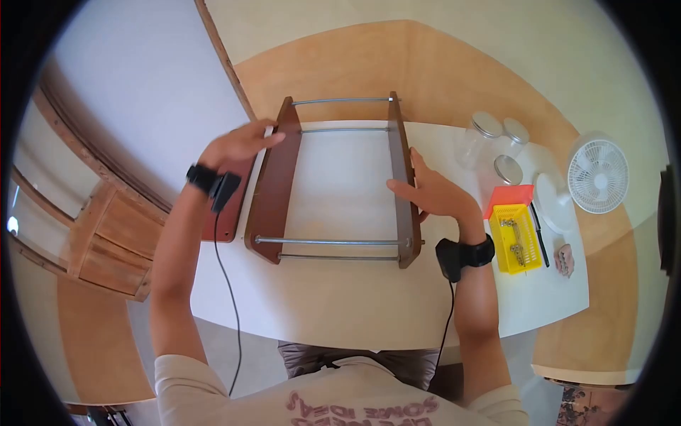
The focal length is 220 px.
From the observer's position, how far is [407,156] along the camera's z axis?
14.41 inches

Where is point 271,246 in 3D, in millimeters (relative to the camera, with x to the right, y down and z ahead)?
(-151, 57, 453)

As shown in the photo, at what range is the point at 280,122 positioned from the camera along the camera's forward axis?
443 millimetres

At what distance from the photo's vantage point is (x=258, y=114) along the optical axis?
3.314 ft

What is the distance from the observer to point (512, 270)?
0.38 meters

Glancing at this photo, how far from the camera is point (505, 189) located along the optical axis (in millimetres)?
392

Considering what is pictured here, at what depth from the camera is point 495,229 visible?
1.341ft

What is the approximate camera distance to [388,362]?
1.652 feet

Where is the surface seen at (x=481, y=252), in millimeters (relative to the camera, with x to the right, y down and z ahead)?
(202, 46, 267)

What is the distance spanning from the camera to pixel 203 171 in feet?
0.90

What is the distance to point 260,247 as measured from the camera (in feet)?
1.43

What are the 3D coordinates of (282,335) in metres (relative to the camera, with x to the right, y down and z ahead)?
(-0.127, 0.247, 0.412)
